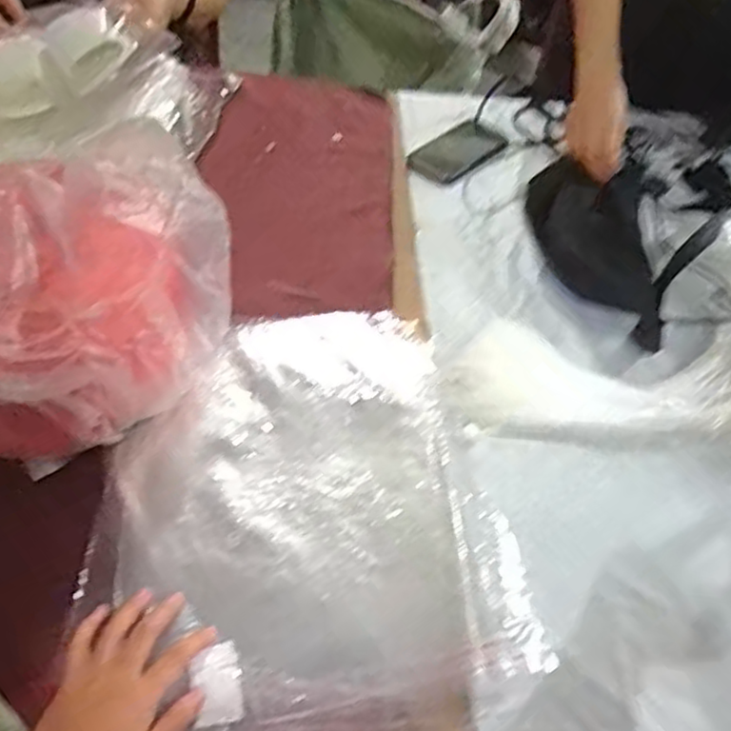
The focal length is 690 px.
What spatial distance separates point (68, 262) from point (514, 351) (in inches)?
18.03

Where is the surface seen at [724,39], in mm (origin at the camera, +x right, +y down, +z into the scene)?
(498, -451, 1015)

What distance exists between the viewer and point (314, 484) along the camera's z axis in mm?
620

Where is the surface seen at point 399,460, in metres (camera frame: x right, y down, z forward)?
(0.032, 0.090, 0.650)

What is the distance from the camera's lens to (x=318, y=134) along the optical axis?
38.88 inches

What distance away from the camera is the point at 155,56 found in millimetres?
933

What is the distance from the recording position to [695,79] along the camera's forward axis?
104.5 centimetres

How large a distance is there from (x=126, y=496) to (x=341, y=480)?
0.625 ft

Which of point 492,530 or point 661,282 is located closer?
point 492,530

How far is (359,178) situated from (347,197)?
5.1 centimetres

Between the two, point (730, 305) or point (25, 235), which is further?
point (730, 305)

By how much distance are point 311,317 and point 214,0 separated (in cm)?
67.4

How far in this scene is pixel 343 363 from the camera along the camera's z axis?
707mm

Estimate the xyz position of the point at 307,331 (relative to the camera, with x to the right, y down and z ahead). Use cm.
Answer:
(-6.1, -3.5, 72.9)

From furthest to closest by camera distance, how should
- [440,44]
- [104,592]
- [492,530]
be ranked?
1. [440,44]
2. [492,530]
3. [104,592]

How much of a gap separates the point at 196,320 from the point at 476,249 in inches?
16.37

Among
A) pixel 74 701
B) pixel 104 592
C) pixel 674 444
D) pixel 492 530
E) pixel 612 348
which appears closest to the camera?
pixel 74 701

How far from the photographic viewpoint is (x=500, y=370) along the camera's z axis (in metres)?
0.739

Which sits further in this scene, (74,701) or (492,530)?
(492,530)

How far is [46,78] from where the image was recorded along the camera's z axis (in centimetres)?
88.5

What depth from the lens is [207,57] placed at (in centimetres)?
120.9

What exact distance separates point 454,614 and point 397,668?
0.209ft

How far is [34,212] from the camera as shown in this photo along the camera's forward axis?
22.85 inches
